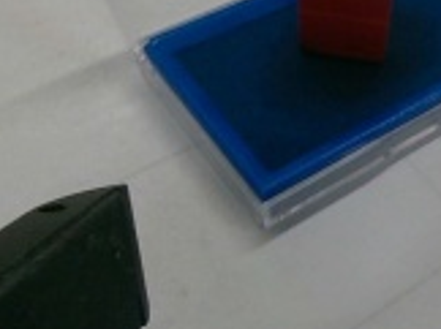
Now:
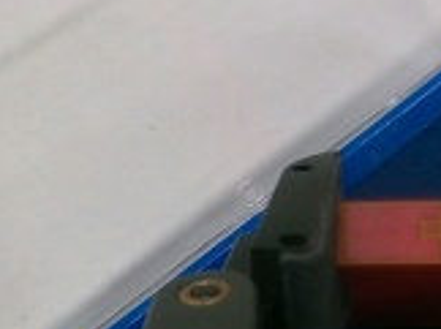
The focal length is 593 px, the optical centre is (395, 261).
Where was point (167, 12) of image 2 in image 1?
out of view
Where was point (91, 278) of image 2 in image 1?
[177, 21]
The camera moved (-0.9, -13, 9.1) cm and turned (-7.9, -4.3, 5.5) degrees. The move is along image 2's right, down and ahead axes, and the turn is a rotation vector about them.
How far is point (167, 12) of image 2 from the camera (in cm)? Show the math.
Same point in image 1: out of view, so can't triangulate
Depth ≈ 17.4 cm
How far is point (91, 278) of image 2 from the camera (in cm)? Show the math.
Same point in image 1: (177, 21)
Lens distortion: small
Without the rotation = (177, 21) rotated by (7.9, 4.3, -5.5) degrees = (187, -51)
Disparity in y = -51 - 278 = -329 px
Pixels from centre = -51 - 261 = -312 px
Depth = (focal length · move down - pixels from centre · move ahead) / disparity = (593 · (-13) - (-312) · 9.1) / (-329) = (-7709 - (-2839.2)) / (-329) = -4869.8 / (-329) = 14.8 cm
